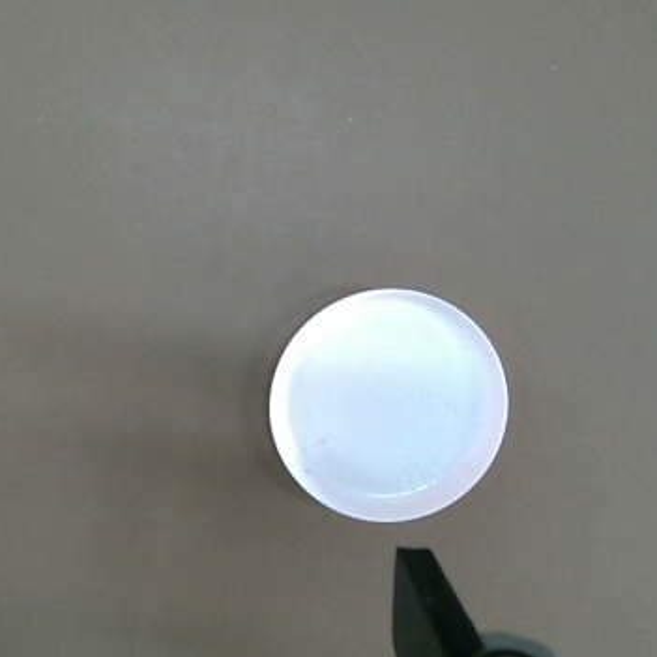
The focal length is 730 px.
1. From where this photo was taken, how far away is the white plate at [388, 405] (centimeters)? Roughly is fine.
roughly 58 cm
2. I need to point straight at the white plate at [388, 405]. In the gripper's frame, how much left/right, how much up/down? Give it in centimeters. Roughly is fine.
14 cm to the right; 7 cm down
